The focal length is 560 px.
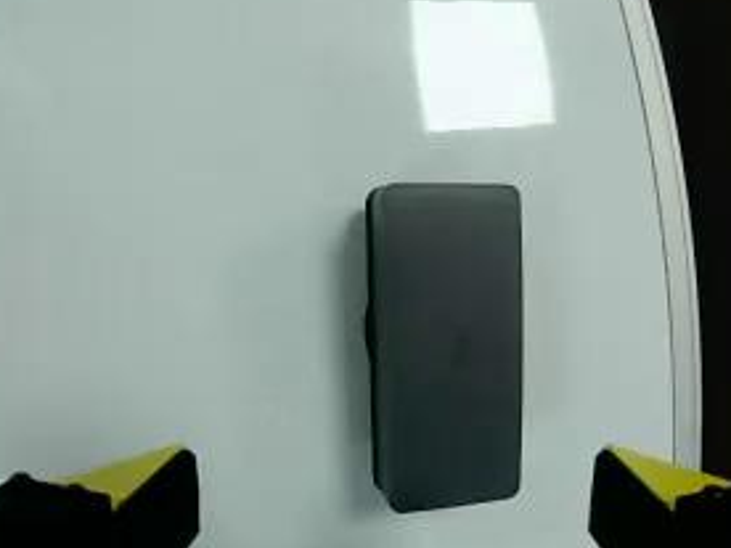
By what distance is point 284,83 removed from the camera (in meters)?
0.207

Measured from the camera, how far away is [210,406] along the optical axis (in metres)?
0.205

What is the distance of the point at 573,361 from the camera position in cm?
21.9

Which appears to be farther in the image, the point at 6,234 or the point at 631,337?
the point at 631,337

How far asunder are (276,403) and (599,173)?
0.163m

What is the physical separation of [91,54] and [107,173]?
5.3cm

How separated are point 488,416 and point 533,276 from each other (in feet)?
0.219

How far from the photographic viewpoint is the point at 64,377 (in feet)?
0.651

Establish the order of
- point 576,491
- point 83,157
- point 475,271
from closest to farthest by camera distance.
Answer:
point 475,271, point 83,157, point 576,491

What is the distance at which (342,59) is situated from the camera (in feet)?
0.686

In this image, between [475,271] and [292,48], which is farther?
[292,48]

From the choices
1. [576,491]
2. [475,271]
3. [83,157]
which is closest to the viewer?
[475,271]

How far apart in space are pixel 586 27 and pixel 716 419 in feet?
0.647

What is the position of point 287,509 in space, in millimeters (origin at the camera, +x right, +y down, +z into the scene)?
(-32, 94, 208)

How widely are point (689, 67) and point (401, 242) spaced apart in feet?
0.589

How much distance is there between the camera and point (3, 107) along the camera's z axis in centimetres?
19.5

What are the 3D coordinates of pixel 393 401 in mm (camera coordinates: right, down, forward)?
(9, 40, 174)

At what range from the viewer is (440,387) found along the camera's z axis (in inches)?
6.91

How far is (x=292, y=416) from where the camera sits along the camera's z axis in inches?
8.19

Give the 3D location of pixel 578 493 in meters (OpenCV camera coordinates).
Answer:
(0.093, 0.098, 0.220)

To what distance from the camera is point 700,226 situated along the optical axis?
226mm

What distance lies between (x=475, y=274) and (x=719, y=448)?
0.174 meters
